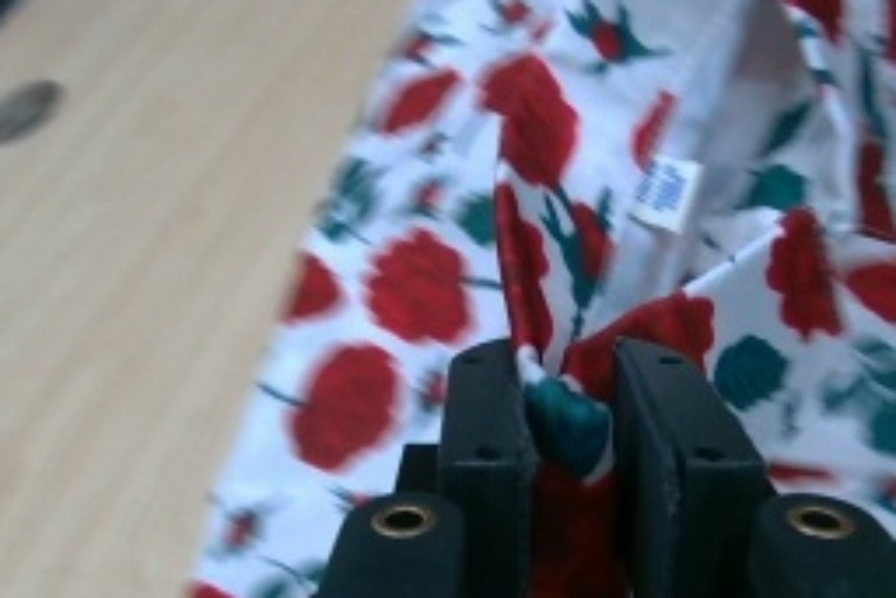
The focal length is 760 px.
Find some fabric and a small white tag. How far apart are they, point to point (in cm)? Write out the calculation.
Fabric: pixel (785, 180), depth ≈ 19.7 cm
Small white tag: pixel (670, 183), depth ≈ 17.9 cm
Difference across the image ≈ 3.4 cm
Depth difference = 19.7 - 17.9 = 1.8 cm
Straight-line distance = √(difference across the image² + depth difference²) = √(3.4² + 1.8²) = 3.8 cm
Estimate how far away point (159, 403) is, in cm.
26.1
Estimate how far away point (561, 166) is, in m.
0.18
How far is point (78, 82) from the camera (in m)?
0.39
